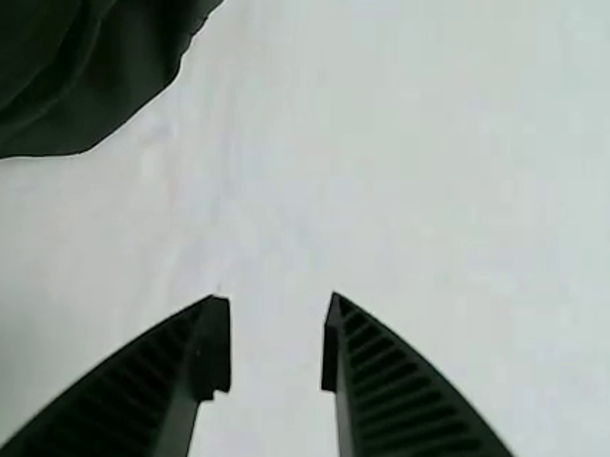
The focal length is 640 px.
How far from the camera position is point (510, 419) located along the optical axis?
24.7cm

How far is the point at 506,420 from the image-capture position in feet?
0.811

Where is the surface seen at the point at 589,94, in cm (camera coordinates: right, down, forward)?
(9.5, -4.5, 22.5)

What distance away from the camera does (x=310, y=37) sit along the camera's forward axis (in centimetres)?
21.6

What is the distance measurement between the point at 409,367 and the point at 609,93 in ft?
0.524

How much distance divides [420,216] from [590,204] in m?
0.059

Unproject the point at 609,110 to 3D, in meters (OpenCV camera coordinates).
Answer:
(0.103, -0.040, 0.227)

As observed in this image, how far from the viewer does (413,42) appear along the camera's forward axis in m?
0.218

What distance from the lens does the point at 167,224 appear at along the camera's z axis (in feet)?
0.739

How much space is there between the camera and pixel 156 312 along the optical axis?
0.232 metres

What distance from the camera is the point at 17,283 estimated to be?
0.742 feet

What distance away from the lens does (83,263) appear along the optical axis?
22.6 cm

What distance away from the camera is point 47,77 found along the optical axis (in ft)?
0.645

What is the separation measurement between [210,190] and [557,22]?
128mm

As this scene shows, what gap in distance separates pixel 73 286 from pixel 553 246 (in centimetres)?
17.1

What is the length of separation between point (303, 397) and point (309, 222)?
6.7 cm

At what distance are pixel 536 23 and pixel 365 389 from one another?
163mm

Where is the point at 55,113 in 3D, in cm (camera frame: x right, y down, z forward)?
(-8.0, -3.7, 20.3)
